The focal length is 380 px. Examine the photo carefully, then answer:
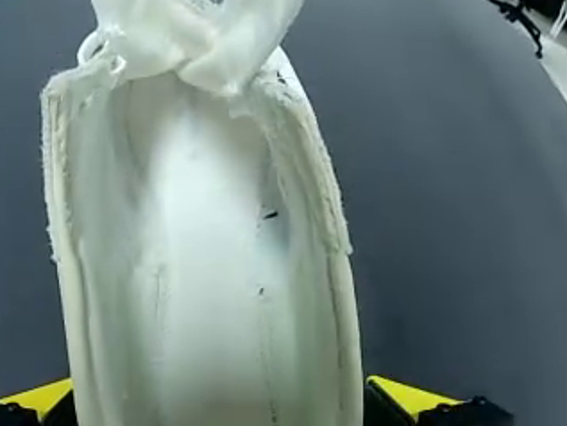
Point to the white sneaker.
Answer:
(199, 233)

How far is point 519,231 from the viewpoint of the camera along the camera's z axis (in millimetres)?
233

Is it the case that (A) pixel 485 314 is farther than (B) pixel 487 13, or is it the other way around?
(B) pixel 487 13

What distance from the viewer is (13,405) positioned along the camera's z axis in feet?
0.188

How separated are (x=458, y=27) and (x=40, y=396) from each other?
0.487 meters

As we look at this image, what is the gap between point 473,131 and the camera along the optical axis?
0.900 ft

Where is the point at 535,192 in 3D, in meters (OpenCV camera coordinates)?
(0.207, -0.020, 0.259)

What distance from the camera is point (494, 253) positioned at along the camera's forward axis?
0.718ft

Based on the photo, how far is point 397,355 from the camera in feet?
0.572

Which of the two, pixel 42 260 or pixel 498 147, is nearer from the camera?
pixel 42 260

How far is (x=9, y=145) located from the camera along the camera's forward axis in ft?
0.632

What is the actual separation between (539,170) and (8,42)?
0.478m

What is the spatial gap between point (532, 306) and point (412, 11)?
32.6 centimetres

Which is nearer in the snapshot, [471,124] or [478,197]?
[478,197]

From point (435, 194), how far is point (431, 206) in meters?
0.011

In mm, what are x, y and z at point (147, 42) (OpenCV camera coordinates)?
(-42, -56, 107)

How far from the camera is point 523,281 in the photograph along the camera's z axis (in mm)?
213

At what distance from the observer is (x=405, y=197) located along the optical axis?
0.224 meters
